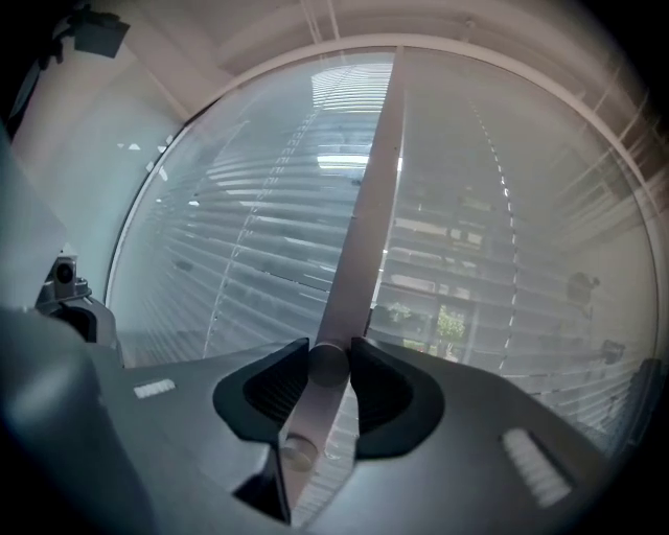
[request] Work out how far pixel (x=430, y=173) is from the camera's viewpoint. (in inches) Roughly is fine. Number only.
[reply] 6
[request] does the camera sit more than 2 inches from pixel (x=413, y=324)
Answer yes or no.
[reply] yes
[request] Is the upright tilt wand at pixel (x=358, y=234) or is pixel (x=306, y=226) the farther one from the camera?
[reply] pixel (x=306, y=226)
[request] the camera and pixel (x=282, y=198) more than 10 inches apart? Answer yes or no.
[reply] no
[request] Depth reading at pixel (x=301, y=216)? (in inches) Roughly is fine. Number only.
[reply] 7
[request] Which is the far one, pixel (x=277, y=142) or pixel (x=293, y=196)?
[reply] pixel (x=277, y=142)
